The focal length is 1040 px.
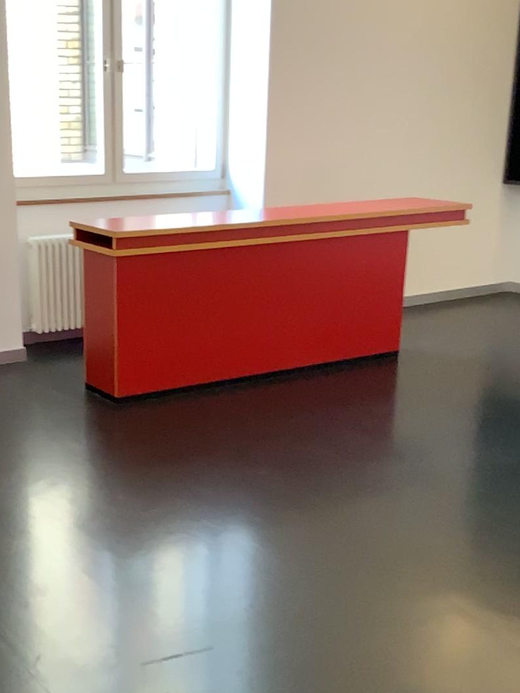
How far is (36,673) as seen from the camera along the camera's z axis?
2.80m

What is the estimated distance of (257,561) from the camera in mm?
3568

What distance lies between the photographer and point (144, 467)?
14.4 feet

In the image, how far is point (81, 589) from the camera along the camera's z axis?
3.29 meters

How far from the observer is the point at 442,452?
4.68 metres

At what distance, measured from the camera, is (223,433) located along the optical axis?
4.87m

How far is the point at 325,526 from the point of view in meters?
3.87

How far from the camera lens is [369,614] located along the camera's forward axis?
322 cm
